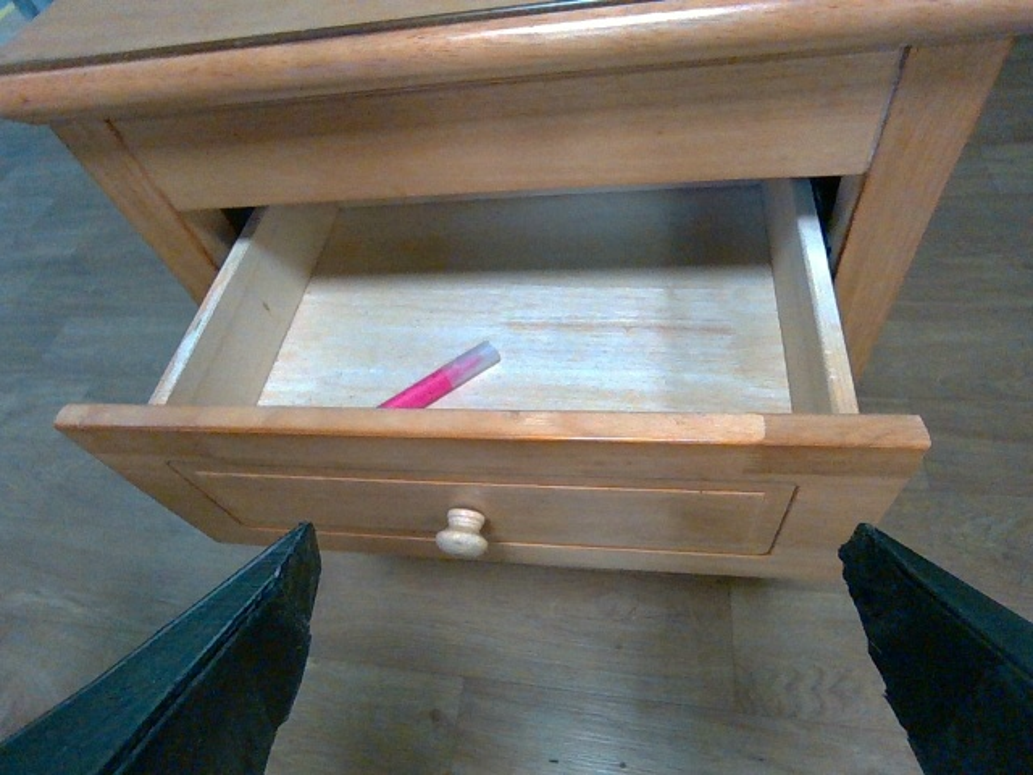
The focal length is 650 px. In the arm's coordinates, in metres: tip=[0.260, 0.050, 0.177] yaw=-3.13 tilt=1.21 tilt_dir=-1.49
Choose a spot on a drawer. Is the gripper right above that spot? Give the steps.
Drawer: at (483, 427)
Where the gripper would land: below the image
Offset right in the image ≈ -0.040 m
Offset up in the image ≈ 0.099 m
Image right, in the arm's axes = (cos(yaw), sin(yaw)) = (cos(-3.13), sin(-3.13)) = (-1.000, -0.012)
Image up, in the arm's axes = (-sin(yaw), cos(yaw)) = (0.012, -1.000)
Move = offset right × image right + offset up × image up = -0.040 × (-1.000, -0.012) + 0.099 × (0.012, -1.000) = (0.041, -0.099) m
Target = tip + move = (0.260, 0.050) + (0.041, -0.099) = (0.301, -0.049) m
Length of the move = √(0.041² + (-0.099)²) = 0.107 m
Lined up (within 0.02 m)? 0.107 ≥ 0.02, so no
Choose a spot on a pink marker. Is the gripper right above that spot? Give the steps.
Pink marker: at (439, 377)
Where the gripper would land: below the image
Offset right in the image ≈ -0.091 m
Offset up in the image ≈ 0.204 m
Image right, in the arm's axes = (cos(yaw), sin(yaw)) = (cos(-3.13), sin(-3.13)) = (-1.000, -0.012)
Image up, in the arm's axes = (-sin(yaw), cos(yaw)) = (0.012, -1.000)
Move = offset right × image right + offset up × image up = -0.091 × (-1.000, -0.012) + 0.204 × (0.012, -1.000) = (0.093, -0.203) m
Target = tip + move = (0.260, 0.050) + (0.093, -0.203) = (0.353, -0.153) m
Length of the move = √(0.093² + (-0.203)²) = 0.223 m
Lined up (within 0.02 m)? 0.223 ≥ 0.02, so no
